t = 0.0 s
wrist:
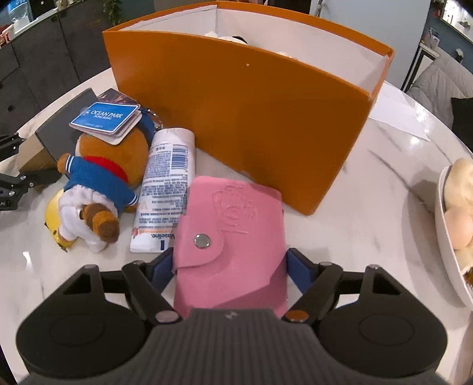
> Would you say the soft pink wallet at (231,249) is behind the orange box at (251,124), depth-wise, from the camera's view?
no
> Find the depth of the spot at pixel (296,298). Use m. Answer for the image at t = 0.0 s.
0.127
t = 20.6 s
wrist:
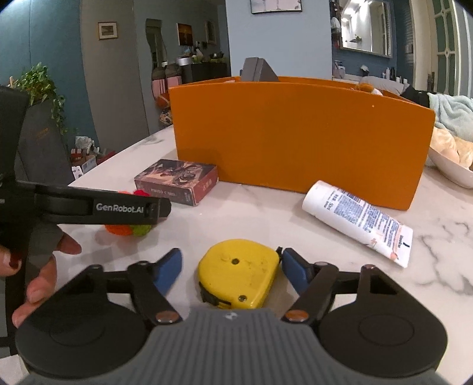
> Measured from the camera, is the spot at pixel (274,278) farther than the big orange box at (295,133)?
no
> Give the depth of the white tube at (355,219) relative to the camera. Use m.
0.165
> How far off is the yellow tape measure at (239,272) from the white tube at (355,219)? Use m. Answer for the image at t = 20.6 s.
0.107
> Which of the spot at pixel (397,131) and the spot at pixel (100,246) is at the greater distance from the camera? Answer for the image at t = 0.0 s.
spot at pixel (397,131)
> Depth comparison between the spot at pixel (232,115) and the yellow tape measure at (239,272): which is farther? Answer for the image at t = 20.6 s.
spot at pixel (232,115)
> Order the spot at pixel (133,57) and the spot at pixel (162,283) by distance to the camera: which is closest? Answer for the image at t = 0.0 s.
spot at pixel (162,283)
